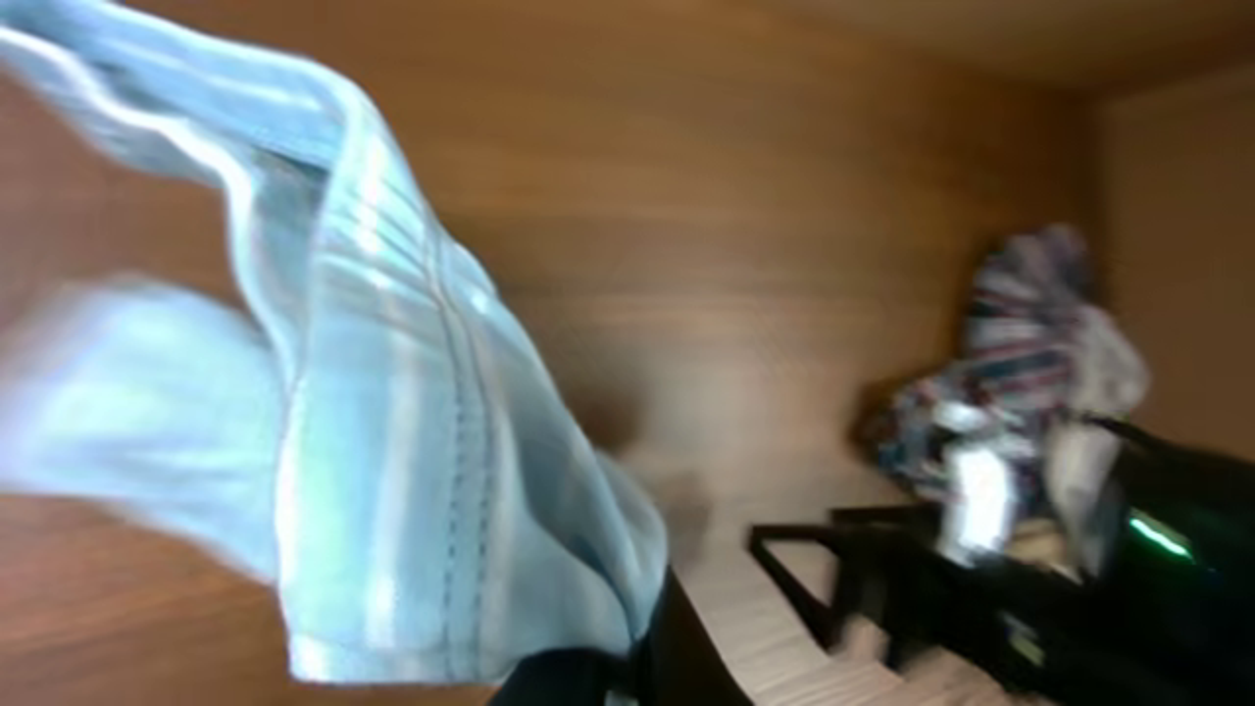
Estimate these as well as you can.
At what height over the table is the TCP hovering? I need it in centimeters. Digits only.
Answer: 29.3
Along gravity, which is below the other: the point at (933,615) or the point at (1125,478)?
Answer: point at (933,615)
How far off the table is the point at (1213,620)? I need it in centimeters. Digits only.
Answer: 27.9
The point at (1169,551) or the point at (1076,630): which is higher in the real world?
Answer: point at (1169,551)
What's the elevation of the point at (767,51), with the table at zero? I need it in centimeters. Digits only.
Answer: 0.0
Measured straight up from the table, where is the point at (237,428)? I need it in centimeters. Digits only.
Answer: 3.7
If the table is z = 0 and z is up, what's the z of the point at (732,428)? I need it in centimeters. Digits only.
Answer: 0.0
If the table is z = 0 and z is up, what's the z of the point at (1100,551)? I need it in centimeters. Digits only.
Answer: 24.8
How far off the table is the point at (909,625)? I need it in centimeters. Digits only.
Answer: 17.8
